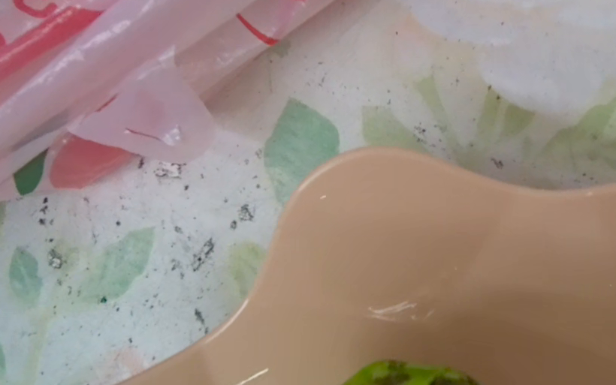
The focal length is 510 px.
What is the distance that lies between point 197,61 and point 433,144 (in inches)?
3.21

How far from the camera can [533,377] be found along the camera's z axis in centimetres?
13.6

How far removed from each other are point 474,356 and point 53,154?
14.6 centimetres

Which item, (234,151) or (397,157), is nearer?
(397,157)

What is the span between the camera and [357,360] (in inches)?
5.62

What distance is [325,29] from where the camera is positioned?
0.677ft

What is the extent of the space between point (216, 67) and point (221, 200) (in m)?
0.051

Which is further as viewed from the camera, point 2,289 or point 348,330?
point 2,289

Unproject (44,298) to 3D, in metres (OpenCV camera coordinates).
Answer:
(-0.097, 0.039, 0.227)

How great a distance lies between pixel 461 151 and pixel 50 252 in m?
0.166

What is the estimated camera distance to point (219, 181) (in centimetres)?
21.0

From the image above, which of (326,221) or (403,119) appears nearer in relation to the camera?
(326,221)

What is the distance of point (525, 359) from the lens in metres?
0.136

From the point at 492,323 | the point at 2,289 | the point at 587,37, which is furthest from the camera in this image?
the point at 2,289

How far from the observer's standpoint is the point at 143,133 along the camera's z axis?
17.3 cm

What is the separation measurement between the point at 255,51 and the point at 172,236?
7.6 cm

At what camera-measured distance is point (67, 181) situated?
0.676ft

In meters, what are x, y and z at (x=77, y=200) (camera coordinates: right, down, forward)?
(-0.087, 0.003, 0.231)

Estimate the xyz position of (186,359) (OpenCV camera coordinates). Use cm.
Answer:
(-2.8, 4.0, 13.8)

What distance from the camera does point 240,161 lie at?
208 millimetres

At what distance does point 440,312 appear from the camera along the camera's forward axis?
0.139 meters

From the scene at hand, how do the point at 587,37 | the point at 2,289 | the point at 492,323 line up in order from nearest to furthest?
the point at 492,323 < the point at 587,37 < the point at 2,289

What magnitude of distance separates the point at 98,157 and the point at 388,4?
0.117m
